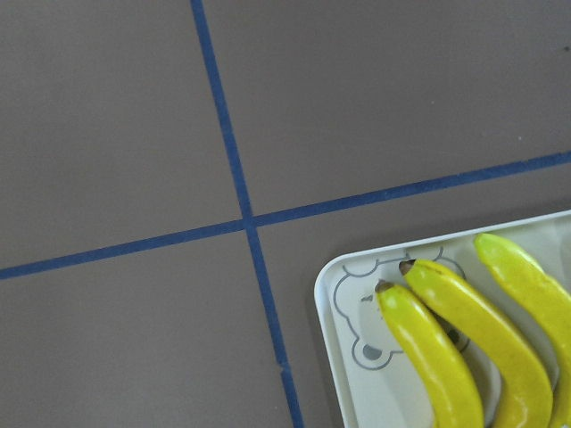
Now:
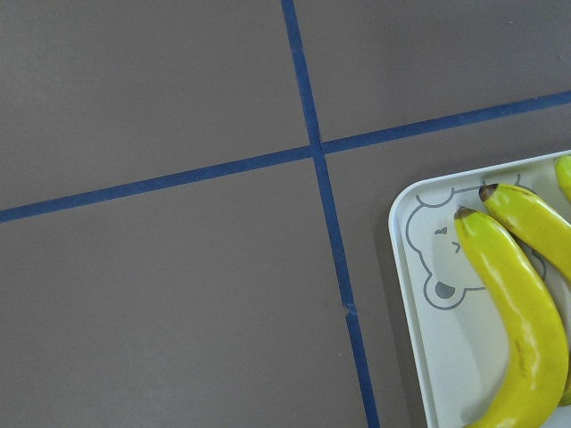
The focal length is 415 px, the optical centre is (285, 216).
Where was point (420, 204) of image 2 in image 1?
[346, 274]
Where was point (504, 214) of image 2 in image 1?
[421, 289]
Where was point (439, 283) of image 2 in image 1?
[366, 345]
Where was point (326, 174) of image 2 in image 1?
[259, 245]
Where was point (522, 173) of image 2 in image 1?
[445, 246]
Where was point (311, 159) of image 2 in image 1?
[244, 231]
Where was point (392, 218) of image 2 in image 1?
[317, 289]
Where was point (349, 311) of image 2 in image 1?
[283, 369]
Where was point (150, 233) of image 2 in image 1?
[101, 298]
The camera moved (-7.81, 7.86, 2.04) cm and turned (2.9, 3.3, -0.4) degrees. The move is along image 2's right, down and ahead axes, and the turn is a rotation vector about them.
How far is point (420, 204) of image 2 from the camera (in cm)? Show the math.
Match in image 1: (346, 274)
Lens distortion: small
Without the rotation = (346, 274) rotated by (-2.9, -3.3, 0.4) degrees = (322, 295)
Shift in x = 322 - 420 = -98 px
Pixels from centre = 322 - 285 = 37 px
Depth = (focal length * move right - pixels from centre * move ahead) / shift = (415 * (-7.81) - 37 * 2.04) / (-98) = (-3241.15 - 75.48) / (-98) = -3316.63 / (-98) = 33.8 cm
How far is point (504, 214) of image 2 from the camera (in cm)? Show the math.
Match in image 1: (421, 289)
Lens distortion: small
Without the rotation = (421, 289) rotated by (-2.9, -3.3, 0.4) degrees = (396, 310)
Shift in x = 396 - 504 = -108 px
Pixels from centre = 396 - 285 = 111 px
Depth = (focal length * move right - pixels from centre * move ahead) / shift = (415 * (-7.81) - 111 * 2.04) / (-108) = (-3241.15 - 226.44) / (-108) = -3467.59 / (-108) = 32.1 cm
